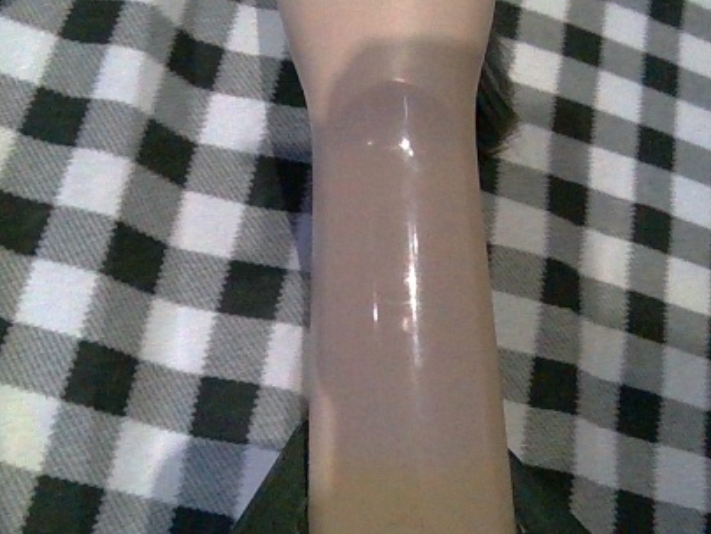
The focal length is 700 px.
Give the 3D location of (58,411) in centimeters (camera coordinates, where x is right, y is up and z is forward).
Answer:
(-4.5, -2.2, 10.3)

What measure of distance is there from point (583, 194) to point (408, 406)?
8.5 centimetres

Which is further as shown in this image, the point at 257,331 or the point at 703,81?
the point at 703,81

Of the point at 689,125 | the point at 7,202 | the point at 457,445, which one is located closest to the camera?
the point at 457,445

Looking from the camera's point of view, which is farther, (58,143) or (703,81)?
(703,81)

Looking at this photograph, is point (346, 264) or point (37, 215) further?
point (37, 215)

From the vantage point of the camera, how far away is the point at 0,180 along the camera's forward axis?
0.110 meters

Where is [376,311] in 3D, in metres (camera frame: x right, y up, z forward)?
(0.002, -0.005, 0.084)

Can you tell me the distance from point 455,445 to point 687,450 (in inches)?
3.13

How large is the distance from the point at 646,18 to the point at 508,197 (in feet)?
0.216

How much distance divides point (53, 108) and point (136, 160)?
1.6 centimetres

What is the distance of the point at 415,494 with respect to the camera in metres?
0.075

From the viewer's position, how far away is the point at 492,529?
7.6 centimetres

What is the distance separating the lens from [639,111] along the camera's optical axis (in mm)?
158

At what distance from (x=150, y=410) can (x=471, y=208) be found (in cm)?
5.8

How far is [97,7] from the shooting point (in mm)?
124

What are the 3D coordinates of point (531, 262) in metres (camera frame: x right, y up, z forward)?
(0.034, 0.001, 0.137)

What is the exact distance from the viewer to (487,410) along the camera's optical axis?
8.2 cm

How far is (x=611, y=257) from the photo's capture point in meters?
0.143

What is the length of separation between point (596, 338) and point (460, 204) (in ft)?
0.196

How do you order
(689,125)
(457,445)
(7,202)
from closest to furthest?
1. (457,445)
2. (7,202)
3. (689,125)

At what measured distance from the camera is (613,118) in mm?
155

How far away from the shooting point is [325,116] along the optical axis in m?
0.099
